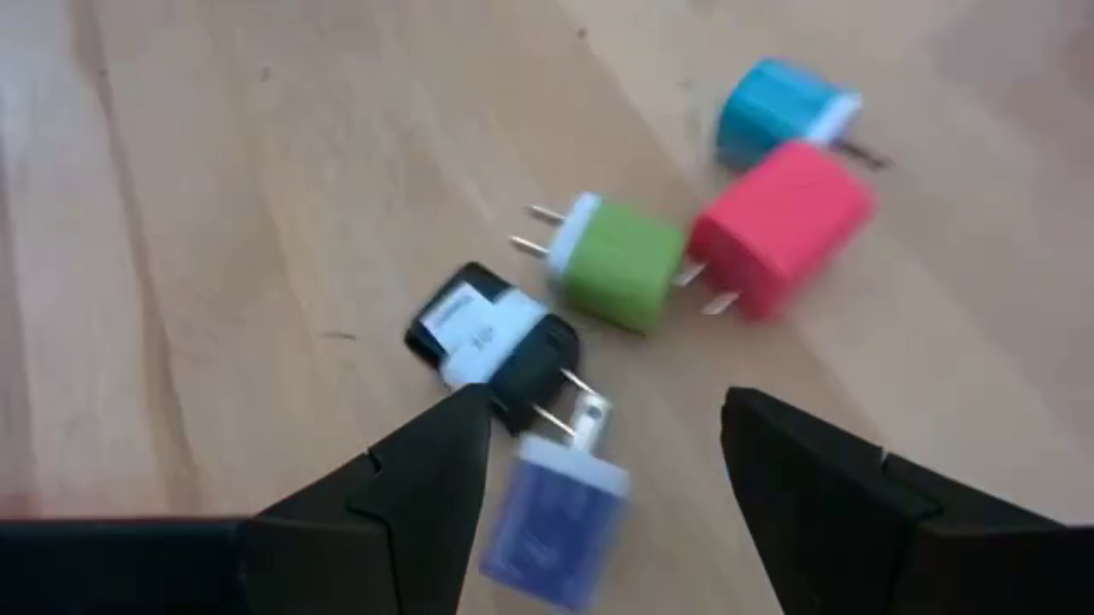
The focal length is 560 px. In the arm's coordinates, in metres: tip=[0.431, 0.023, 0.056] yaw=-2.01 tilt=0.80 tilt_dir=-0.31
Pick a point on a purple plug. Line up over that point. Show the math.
Purple plug: at (547, 511)
Going straight down, the gripper lands at: (611, 449)
Offset right in the picture ≈ -0.014 m
Offset up in the picture ≈ -0.018 m
Picture right, in the arm's axes = (cos(yaw), sin(yaw)) = (cos(-2.01), sin(-2.01)) = (-0.425, -0.905)
Picture up, in the arm's axes = (-sin(yaw), cos(yaw)) = (0.905, -0.425)
Move = offset right × picture right + offset up × picture up = -0.014 × (-0.425, -0.905) + (-0.018) × (0.905, -0.425) = (-0.010, 0.020) m
Goal = tip + move = (0.431, 0.023) + (-0.010, 0.020) = (0.421, 0.043) m
Length of the move = √((-0.010)² + 0.020²) = 0.022 m
Lined up to begin with (within 0.02 m)? 0.022 ≥ 0.02, so no
